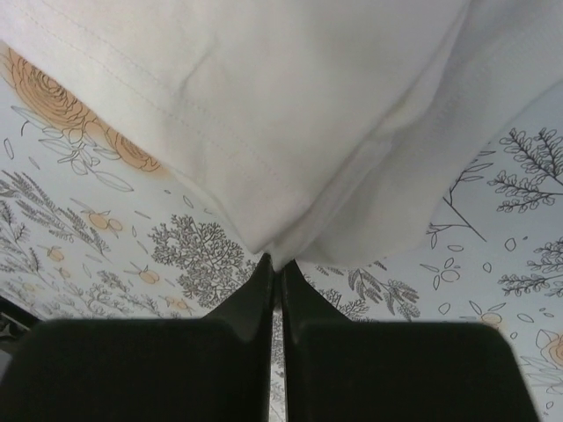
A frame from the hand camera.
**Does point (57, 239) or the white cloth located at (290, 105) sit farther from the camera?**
Point (57, 239), I'd say.

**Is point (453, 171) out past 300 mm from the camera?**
no

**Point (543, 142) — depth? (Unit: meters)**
That's 0.114 m.

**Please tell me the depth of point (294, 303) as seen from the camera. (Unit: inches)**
It's about 3.5 in away.

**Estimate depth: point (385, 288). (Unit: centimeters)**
I'd say 17.5 cm.

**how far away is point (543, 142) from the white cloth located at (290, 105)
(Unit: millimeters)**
About 86 mm.

